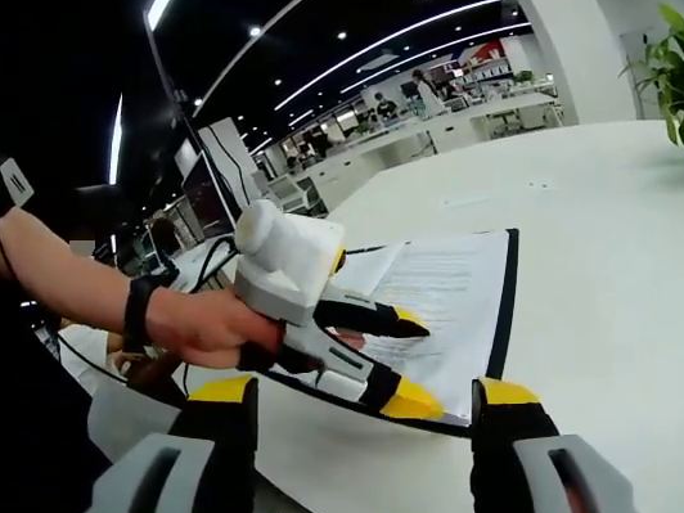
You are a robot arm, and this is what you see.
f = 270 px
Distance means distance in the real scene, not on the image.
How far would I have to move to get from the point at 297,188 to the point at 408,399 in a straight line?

That's roughly 3.34 m.

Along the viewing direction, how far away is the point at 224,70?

It's about 2.77 m away.

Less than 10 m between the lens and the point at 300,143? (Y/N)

Y

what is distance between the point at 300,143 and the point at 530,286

The distance is about 5.45 m.

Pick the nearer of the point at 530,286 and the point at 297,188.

The point at 530,286 sits closer.

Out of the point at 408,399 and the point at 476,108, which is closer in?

The point at 408,399.

